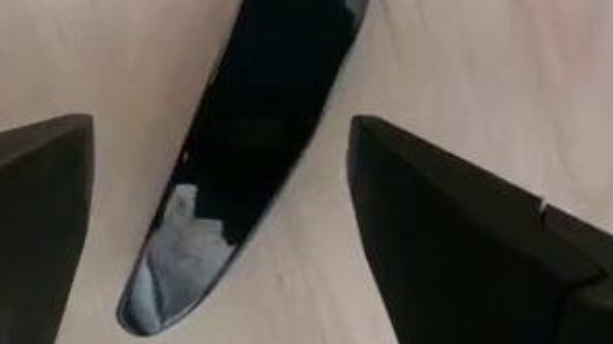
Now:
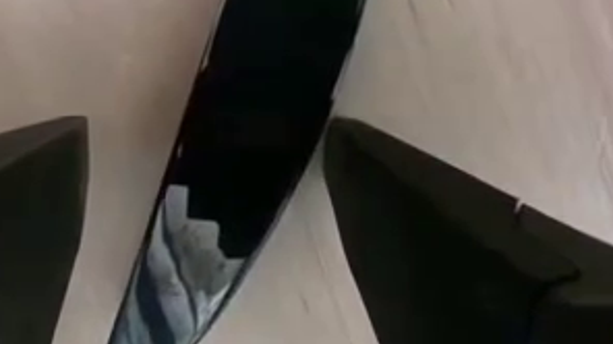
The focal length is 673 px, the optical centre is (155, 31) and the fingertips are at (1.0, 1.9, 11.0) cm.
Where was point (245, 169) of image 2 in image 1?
[243, 166]
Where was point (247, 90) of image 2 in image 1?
[250, 93]
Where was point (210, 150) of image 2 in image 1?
[213, 149]
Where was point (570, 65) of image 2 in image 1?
[522, 81]
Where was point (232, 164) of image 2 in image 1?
[233, 161]
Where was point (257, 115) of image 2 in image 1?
[253, 111]
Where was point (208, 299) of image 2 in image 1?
[206, 277]
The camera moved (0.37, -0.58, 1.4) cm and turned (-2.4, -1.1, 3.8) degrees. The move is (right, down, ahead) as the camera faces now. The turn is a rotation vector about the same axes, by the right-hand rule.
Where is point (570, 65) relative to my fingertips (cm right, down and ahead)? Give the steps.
Match in image 1: (522, 81)
Lens distortion: small
Corrected for the turn = (522, 81) rotated by (2.4, 1.1, -3.8) degrees = (540, 28)
Shift in y = 28 - 65 = -37 px
Pixels from centre = 28 - 31 = -3 px
Depth = (focal length × move down - pixels from centre × move ahead) / shift = (673 × (-0.58) - (-3) × 1.4) / (-37) = (-390.34 - (-4.2)) / (-37) = -386.14 / (-37) = 10.4 cm
Right of the camera = (x - centre x) × depth / focal length = (570 - 155) × 10.4 / 673 = 6.4 cm
Down from the camera = (y - centre y) × depth / focal length = (65 - 31) × 10.4 / 673 = 0.5 cm
Offset = (right, down, depth) - fingertips = (6.4, 0.5, 10.4) - (1.0, 1.9, 11.0) = (5.4, -1.4, -0.6) cm
Between the fingers? no
